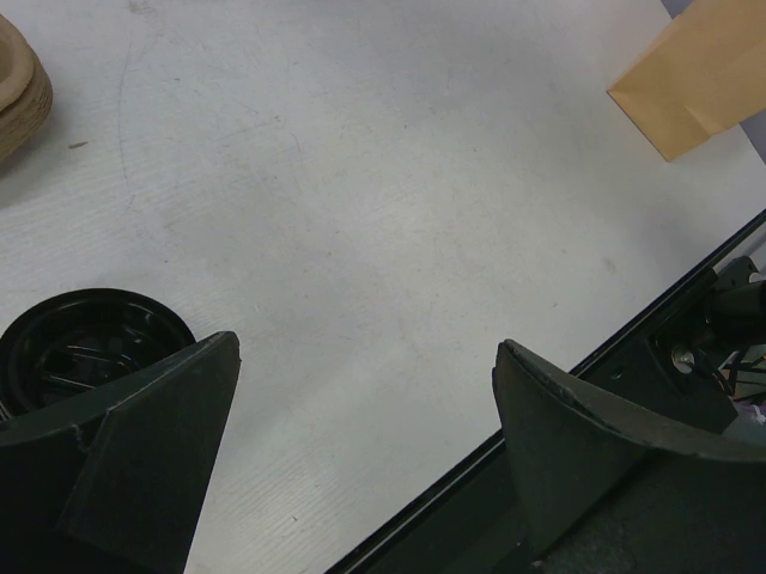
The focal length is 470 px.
The lateral shift required before the jaws line up with the black lid is 154 mm left.
The approach-axis offset between the TCP and the black lid is 57 mm.
